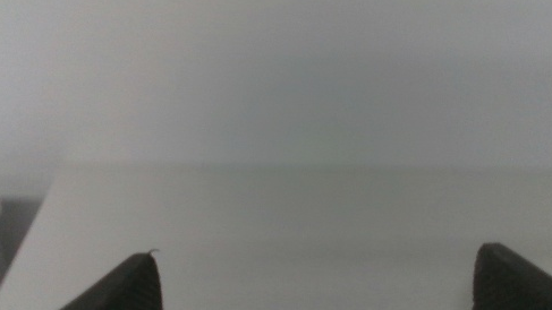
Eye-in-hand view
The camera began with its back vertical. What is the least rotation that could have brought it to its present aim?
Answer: 33 degrees
